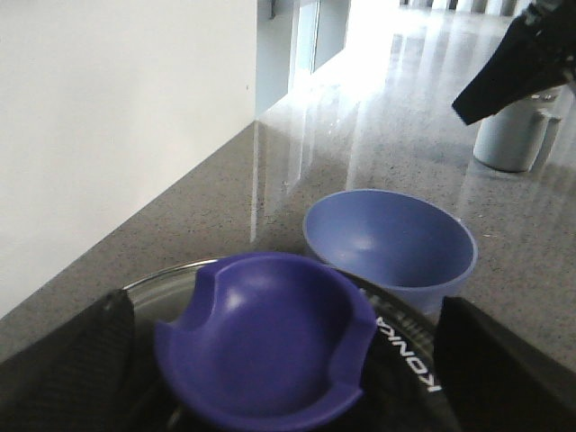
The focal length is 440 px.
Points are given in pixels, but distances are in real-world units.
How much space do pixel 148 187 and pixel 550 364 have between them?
480 millimetres

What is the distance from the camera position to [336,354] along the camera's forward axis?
121 millimetres

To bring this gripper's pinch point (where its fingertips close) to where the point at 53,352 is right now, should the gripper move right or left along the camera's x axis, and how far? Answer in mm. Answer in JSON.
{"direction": "left", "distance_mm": 42}

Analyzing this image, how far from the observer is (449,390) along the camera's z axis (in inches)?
4.15

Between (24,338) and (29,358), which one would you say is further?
(24,338)

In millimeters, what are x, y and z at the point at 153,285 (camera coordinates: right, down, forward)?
(-60, 39, 197)

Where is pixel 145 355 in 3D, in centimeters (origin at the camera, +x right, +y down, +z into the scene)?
(-5.1, 5.6, 16.0)

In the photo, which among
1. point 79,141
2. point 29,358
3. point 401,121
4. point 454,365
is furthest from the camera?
point 401,121

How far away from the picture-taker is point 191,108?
560 millimetres

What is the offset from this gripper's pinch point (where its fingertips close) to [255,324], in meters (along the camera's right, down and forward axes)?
(-0.010, 0.006, 0.020)

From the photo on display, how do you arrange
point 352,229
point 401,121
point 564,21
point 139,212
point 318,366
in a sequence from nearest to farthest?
point 318,366 < point 564,21 < point 352,229 < point 139,212 < point 401,121

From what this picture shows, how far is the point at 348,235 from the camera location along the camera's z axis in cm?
43.3

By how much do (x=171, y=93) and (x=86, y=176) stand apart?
150 millimetres

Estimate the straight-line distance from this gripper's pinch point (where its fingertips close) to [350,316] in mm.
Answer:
24

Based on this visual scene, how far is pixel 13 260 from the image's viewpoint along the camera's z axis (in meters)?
0.357

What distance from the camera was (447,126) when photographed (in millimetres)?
791

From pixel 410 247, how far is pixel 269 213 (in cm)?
16.4

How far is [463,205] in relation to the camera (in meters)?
0.560

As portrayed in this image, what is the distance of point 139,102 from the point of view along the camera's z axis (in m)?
0.461

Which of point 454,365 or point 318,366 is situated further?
point 318,366

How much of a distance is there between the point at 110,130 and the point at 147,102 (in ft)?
0.198

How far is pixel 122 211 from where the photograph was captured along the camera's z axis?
47.6 cm

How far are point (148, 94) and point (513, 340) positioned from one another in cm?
44.9

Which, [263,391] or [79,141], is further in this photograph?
[79,141]

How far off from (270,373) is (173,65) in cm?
44.7

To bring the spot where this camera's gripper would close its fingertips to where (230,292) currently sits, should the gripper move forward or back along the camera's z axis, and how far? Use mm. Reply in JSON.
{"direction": "forward", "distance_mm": 23}

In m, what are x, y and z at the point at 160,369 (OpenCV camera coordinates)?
(-0.032, 0.043, 0.113)
